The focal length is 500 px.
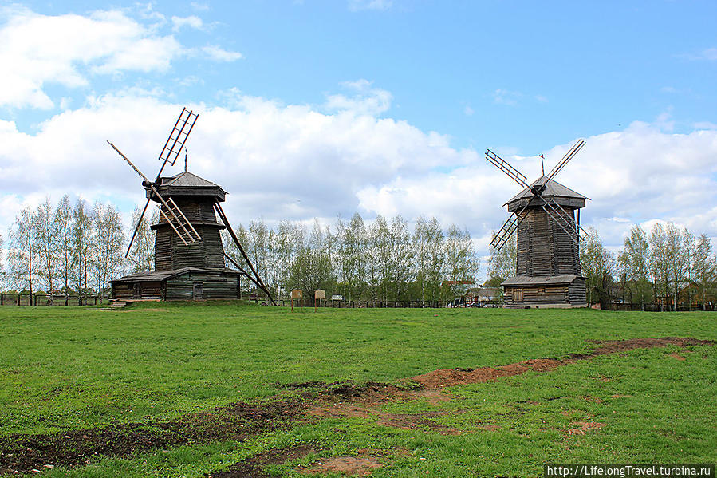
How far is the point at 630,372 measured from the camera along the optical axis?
48.6 feet

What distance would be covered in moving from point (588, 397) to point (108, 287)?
209 ft

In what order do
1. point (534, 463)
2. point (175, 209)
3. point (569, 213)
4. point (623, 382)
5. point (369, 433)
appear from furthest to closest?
point (569, 213) > point (175, 209) > point (623, 382) > point (369, 433) > point (534, 463)

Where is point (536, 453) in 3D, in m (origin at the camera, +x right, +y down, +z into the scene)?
(2.77, 3.34, 7.84)

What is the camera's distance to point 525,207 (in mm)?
55156

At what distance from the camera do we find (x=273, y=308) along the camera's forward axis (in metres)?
44.0

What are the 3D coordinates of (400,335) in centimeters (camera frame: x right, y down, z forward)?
(197, 451, 2355)

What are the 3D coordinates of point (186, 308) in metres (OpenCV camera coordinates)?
(-13.56, 5.46, 39.69)

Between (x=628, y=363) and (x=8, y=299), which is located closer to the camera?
(x=628, y=363)

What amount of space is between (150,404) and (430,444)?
5.97m

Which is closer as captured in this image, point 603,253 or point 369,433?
point 369,433

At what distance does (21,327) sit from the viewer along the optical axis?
76.3 feet

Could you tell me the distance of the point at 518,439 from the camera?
338 inches

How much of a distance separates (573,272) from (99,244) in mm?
55127

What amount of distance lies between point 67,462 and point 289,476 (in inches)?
132

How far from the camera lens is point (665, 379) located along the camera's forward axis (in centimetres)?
1377

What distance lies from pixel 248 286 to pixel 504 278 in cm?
3962

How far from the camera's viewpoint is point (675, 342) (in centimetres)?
2045

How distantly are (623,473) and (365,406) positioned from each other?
215 inches

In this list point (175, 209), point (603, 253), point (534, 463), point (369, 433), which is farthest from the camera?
point (603, 253)

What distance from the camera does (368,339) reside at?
72.4ft

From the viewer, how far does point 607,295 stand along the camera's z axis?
241 ft
